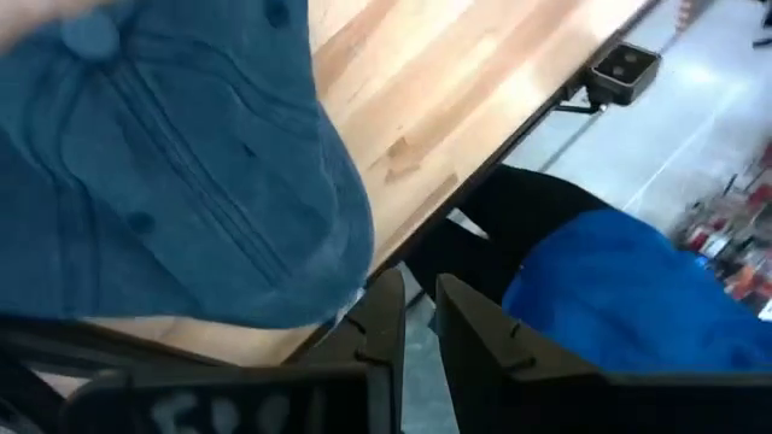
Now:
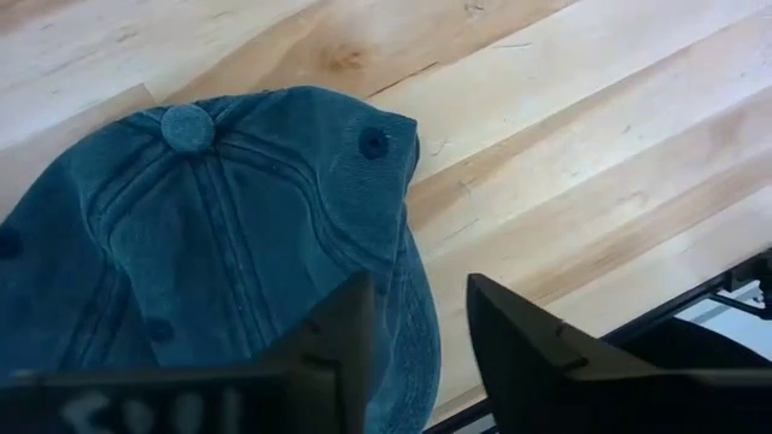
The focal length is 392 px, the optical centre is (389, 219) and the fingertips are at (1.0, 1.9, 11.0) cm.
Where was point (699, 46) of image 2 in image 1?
out of view
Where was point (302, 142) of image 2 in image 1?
[204, 29]
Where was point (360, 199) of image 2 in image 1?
[278, 65]
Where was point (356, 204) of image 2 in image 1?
[277, 70]
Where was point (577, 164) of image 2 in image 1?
[437, 13]
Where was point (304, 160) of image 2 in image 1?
[213, 48]
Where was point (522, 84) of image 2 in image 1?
out of view
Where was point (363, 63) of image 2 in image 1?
out of view
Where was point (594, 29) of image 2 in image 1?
out of view
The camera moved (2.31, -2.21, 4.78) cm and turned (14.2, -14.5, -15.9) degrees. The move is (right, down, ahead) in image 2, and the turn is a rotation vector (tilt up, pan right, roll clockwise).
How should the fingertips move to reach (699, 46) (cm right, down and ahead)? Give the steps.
Match in image 1: out of view, so can't triangulate
Estimated depth ≈ 22.9 cm
Right of the camera ≈ 18.3 cm
Down from the camera ≈ -10.3 cm
Offset = (right, down, depth) - fingertips = (18.3, -10.3, 22.9) - (1.0, 1.9, 11.0) = (17.3, -12.2, 11.9) cm
Between the fingers? no
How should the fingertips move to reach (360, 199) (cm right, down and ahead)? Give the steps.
Match in image 1: (278, 65)
Lens distortion: small
Without the rotation = (278, 65) rotated by (-14.2, 14.5, 15.9) degrees = (412, 162)
Disparity in x = 412 - 360 = 52 px
Pixels from centre = 412 - 389 = 23 px
Depth = (focal length * move right - pixels from centre * move ahead) / disparity = (392 * 2.31 - 23 * 4.78) / 52 = (905.52 - 109.94) / 52 = 795.58 / 52 = 15.3 cm
Right of the camera = (x - centre x) * depth / focal length = (360 - 389) * 15.3 / 392 = -1.1 cm
Down from the camera = (y - centre y) * depth / focal length = (199 - 219) * 15.3 / 392 = -0.8 cm
Offset = (right, down, depth) - fingertips = (-1.1, -0.8, 15.3) - (1.0, 1.9, 11.0) = (-2.1, -2.7, 4.3) cm
Between the fingers? no
